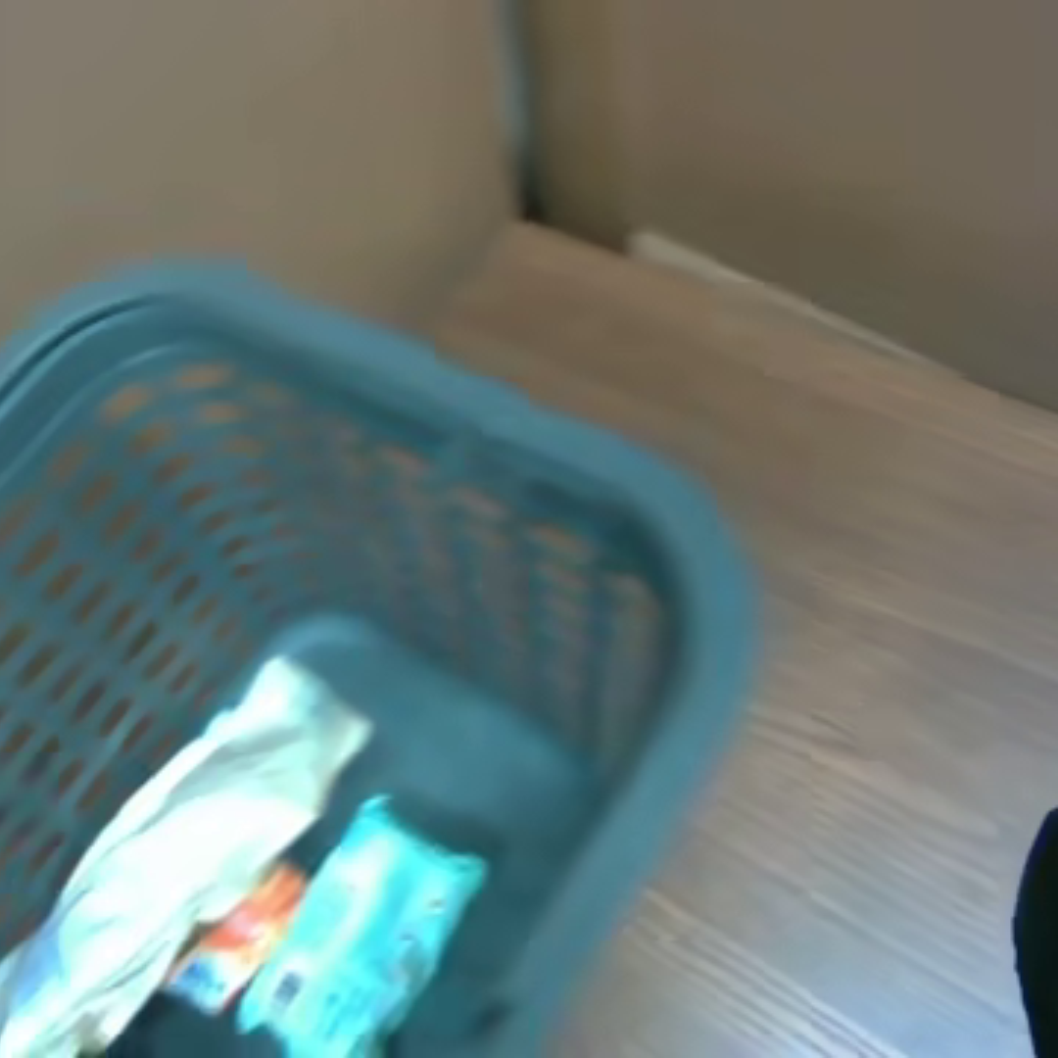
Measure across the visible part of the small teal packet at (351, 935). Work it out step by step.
Physical size ~ 7.1 cm
Edges: (301, 905), (427, 982)
Size in the image = sqrt((427 - 301)**2 + (982 - 905)**2) = 148 px
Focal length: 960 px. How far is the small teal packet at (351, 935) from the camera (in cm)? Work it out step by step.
Depth = focal length * physical size / size in the image = 960 * 7.1 / 148 = 46.1 cm
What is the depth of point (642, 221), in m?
0.762
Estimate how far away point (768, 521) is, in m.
0.587
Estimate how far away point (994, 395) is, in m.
0.600
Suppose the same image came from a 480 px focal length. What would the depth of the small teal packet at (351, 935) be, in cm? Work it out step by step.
Depth = focal length * physical size / size in the image = 480 * 7.1 / 148 = 23.0 cm
